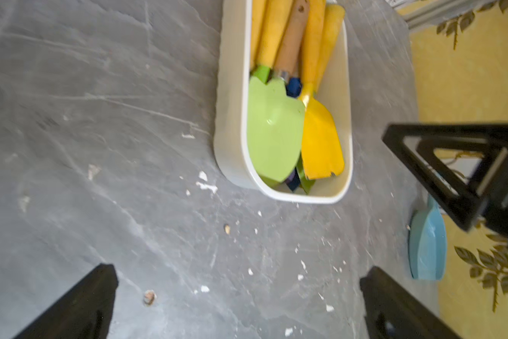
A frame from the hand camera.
Operator: Along the viewing direction, how far away is the yellow-bladed shovel at x=321, y=146? Measure in cm. Roughly is fine. Spell it out.
Robot: twenty-nine centimetres
Operator: Along the viewing direction, how far away is the white storage box at x=223, y=72? Measure in cm. Roughly is fine. Spell it out.
Robot: twenty-six centimetres
Operator: Is the yellow-bladed shovel at x=321, y=146 right of the gripper or left of it?
Robot: right
Operator: gripper cam: up or down to line up with the white storage box at x=223, y=72?
Robot: up
